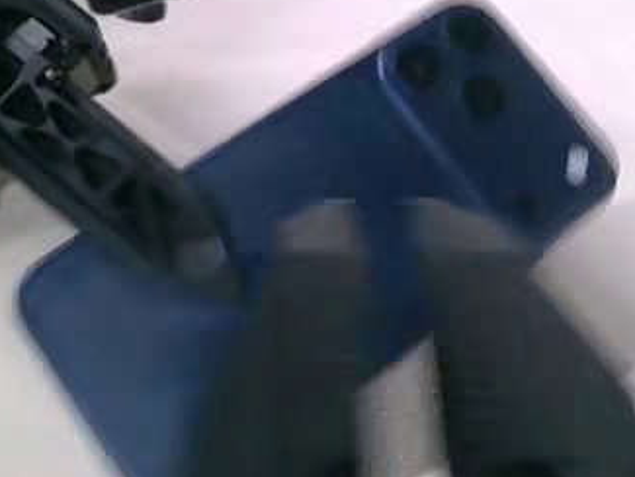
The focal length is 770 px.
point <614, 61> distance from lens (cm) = 36.5
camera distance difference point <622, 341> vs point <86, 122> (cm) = 6.6
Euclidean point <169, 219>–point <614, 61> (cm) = 27.8
